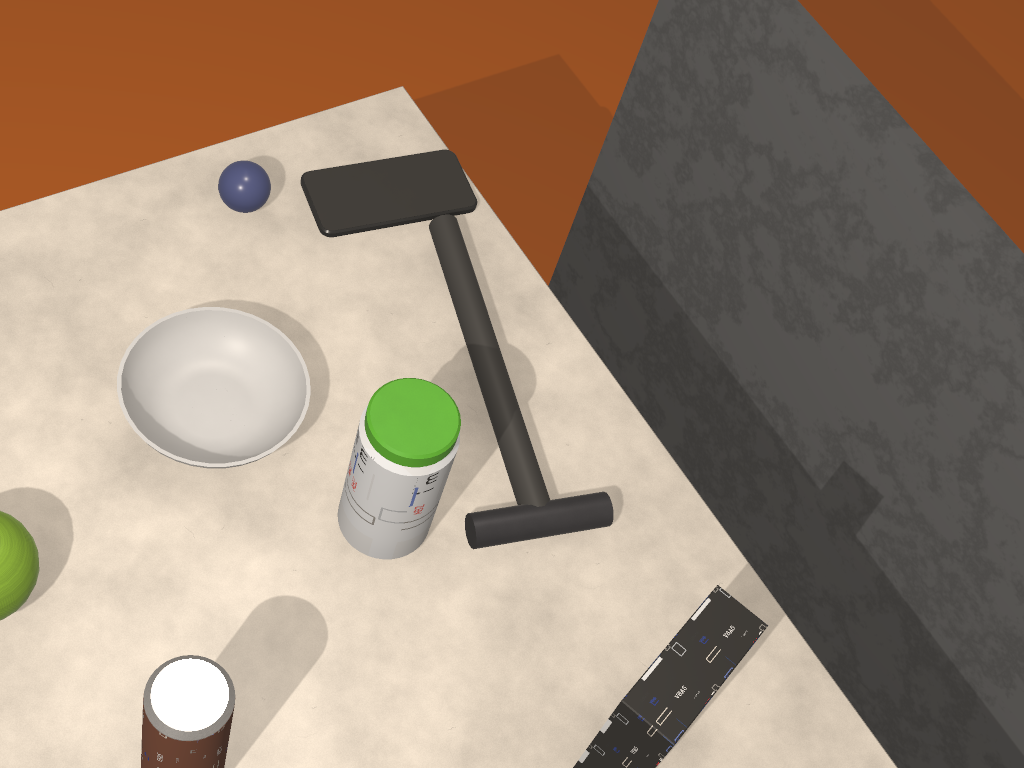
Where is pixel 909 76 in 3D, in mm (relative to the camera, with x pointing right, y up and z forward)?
(645, 499, 2471)

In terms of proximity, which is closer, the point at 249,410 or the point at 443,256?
the point at 249,410

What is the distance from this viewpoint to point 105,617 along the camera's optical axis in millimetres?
1047

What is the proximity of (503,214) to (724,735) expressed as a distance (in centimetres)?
115.2

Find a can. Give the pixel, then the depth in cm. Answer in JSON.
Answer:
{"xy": [187, 714], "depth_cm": 88.5}

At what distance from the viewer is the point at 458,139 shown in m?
2.186

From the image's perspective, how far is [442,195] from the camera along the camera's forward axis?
130.8 centimetres

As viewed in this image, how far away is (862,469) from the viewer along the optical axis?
1.522m

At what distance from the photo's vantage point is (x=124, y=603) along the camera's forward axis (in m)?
1.056

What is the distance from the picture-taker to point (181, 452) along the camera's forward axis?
1.116m

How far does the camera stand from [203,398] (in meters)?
1.154

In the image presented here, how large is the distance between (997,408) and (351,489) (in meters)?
0.603

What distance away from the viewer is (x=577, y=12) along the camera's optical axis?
2386 mm

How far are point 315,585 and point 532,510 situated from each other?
0.556ft

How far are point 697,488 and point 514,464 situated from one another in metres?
0.674

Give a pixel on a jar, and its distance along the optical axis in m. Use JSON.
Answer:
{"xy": [398, 467], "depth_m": 1.008}

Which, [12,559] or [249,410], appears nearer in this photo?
[12,559]

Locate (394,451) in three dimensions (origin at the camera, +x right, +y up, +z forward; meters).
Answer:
(-0.077, -0.044, 0.995)
